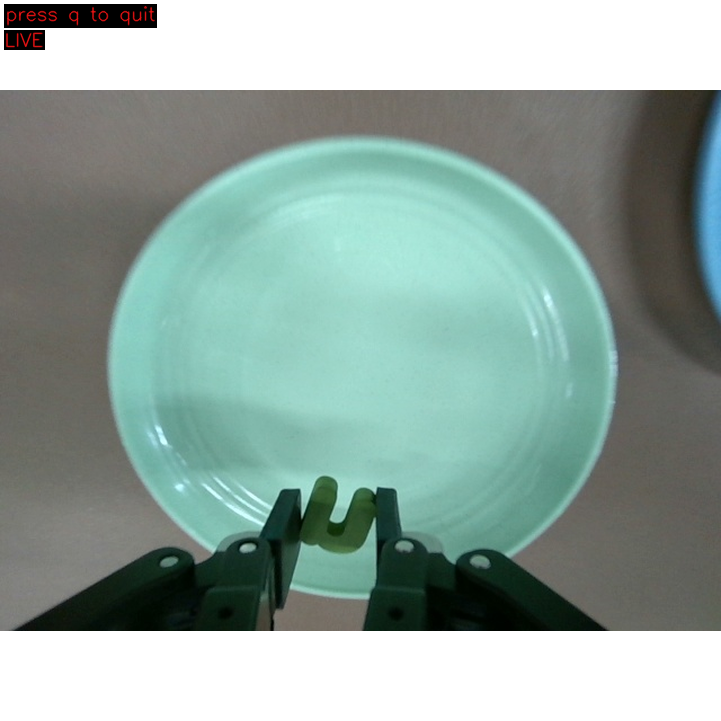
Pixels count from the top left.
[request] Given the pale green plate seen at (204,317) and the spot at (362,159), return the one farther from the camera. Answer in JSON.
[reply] {"result": "pale green plate seen at (204,317)"}
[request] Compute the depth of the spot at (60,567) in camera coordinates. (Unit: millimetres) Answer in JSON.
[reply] {"result_mm": 241}
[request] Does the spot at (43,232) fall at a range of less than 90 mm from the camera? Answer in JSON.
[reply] {"result": false}
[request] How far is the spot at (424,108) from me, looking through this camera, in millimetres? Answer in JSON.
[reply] {"result_mm": 158}
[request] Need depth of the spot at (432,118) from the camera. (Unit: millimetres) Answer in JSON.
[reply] {"result_mm": 159}
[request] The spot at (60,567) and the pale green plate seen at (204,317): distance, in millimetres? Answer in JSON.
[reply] {"result_mm": 178}
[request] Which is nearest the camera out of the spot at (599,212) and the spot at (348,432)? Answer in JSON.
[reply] {"result": "spot at (599,212)"}
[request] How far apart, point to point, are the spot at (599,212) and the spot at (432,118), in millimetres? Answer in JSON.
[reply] {"result_mm": 75}
